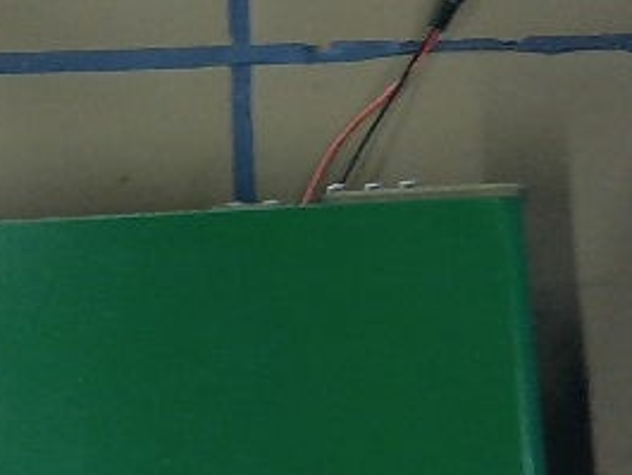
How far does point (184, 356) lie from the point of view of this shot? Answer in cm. 43.0 cm
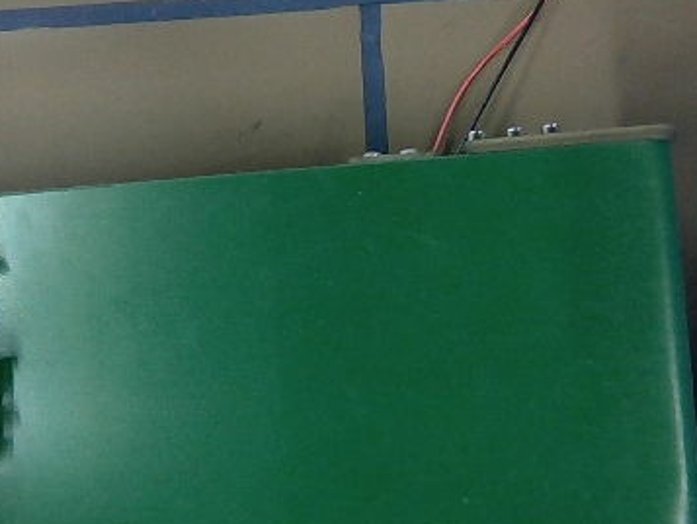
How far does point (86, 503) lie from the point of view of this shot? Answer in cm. 34.8 cm
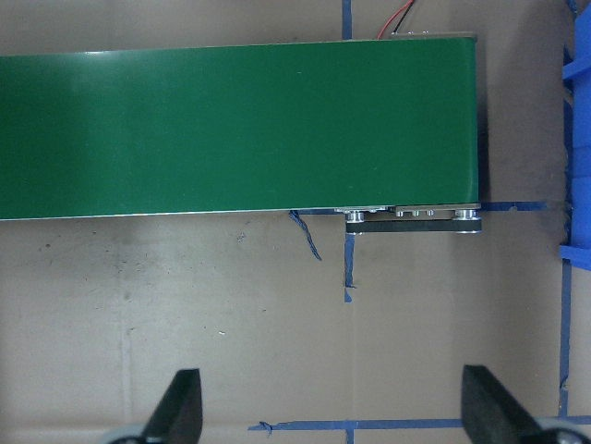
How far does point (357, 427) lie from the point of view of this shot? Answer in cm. 47.8 cm
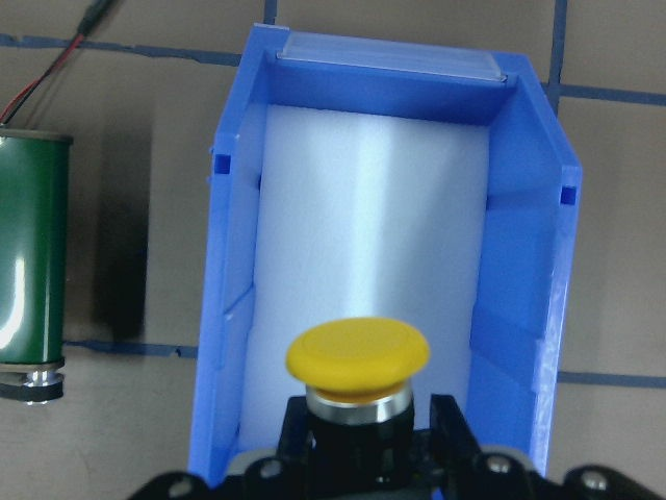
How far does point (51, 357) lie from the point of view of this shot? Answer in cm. 32.9 cm
